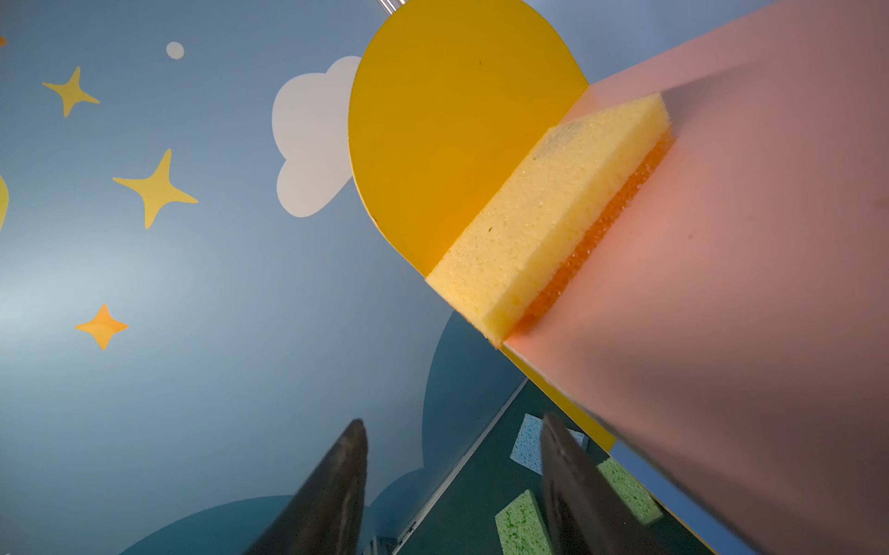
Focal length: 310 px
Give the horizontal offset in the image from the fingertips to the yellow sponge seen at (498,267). Right 0.9 inches
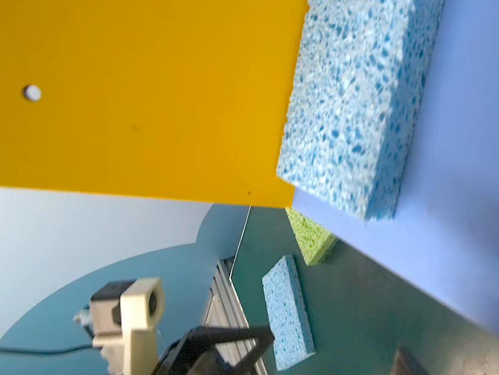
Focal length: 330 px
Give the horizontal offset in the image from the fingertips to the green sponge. Right 0.9 inches
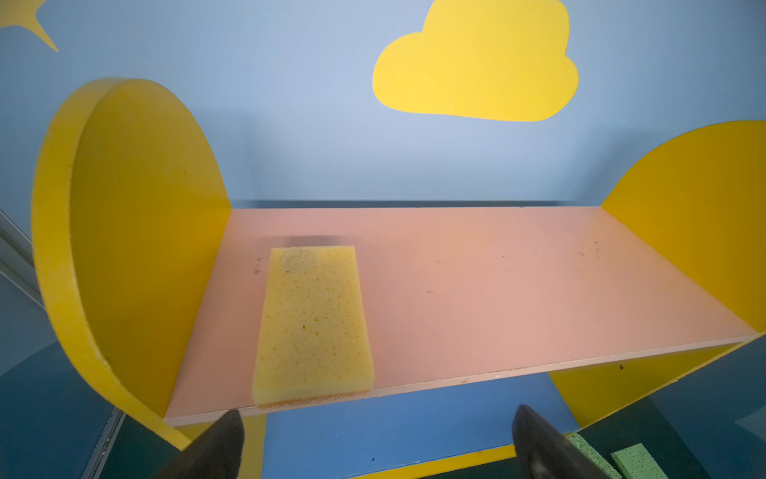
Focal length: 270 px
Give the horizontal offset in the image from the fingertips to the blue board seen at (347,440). Left 1.5 inches
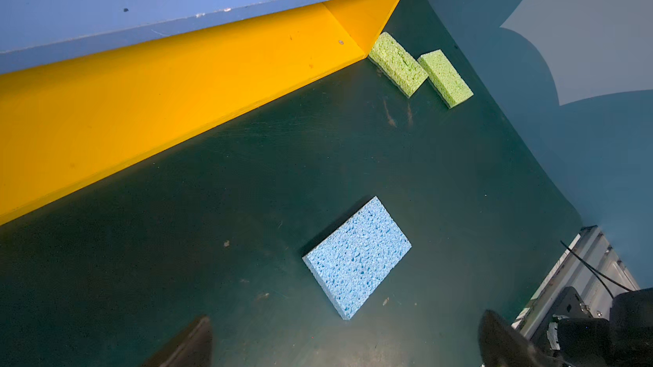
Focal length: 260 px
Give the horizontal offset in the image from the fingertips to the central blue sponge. Right 0.8 inches
